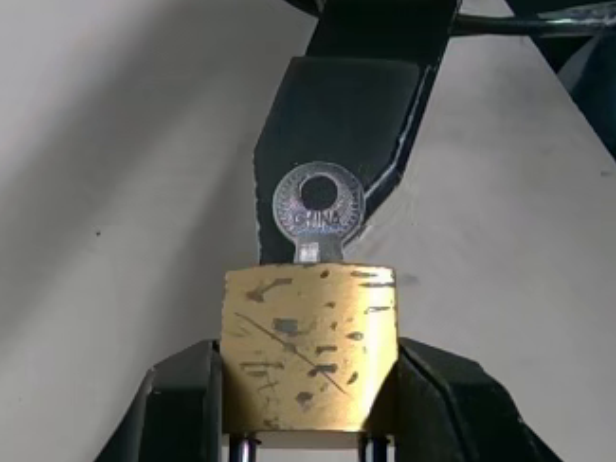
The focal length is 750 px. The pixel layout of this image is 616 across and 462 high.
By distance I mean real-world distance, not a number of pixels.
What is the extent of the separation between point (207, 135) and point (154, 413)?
0.593ft

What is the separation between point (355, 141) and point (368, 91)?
0.011 m

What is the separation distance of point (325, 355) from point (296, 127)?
4.9cm

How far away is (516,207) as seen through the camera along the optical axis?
258mm

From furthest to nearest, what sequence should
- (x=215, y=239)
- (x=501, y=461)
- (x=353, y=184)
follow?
(x=215, y=239), (x=353, y=184), (x=501, y=461)

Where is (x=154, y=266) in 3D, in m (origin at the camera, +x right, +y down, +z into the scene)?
(-0.043, 0.010, 0.205)

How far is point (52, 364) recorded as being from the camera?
17.6cm

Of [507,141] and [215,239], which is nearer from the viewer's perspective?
[215,239]

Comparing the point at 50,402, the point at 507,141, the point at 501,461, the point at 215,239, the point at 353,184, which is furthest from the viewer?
the point at 507,141

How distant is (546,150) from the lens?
11.24 inches

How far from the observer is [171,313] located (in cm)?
19.5

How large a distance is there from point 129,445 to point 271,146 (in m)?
0.066

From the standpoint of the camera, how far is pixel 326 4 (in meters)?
0.151

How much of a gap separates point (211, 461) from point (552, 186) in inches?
8.89

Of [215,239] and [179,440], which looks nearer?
[179,440]

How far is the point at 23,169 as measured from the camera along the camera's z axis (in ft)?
0.711

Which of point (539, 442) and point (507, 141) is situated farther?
point (507, 141)

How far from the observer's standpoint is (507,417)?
2.99 inches

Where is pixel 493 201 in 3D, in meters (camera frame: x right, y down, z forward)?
(0.061, -0.009, 0.257)

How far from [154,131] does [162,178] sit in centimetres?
2.1

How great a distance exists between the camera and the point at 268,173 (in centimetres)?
12.3

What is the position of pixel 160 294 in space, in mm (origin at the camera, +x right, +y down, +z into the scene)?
(-40, 17, 198)

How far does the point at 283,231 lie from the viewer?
110 millimetres
